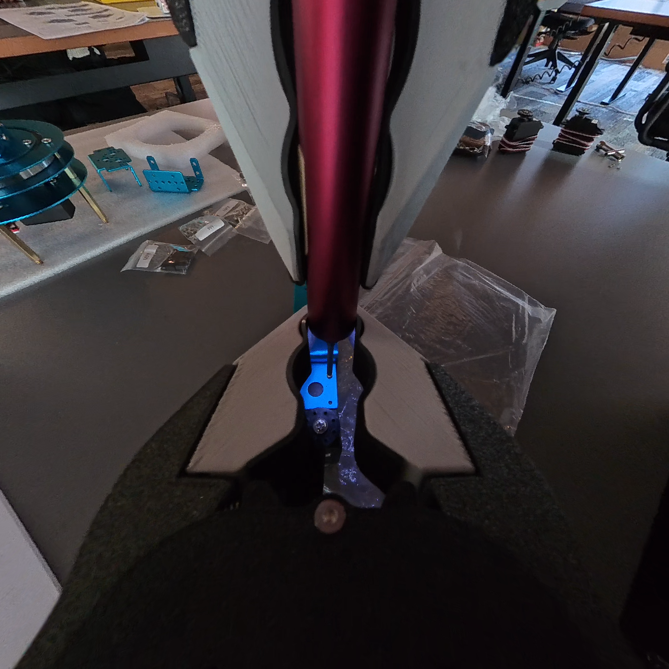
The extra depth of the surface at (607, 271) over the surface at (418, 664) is 0.240 m.
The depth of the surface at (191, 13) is 0.061 m.
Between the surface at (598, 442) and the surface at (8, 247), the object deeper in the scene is the surface at (8, 247).
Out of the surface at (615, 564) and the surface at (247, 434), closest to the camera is the surface at (247, 434).
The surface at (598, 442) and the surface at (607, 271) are 0.188 m apart.
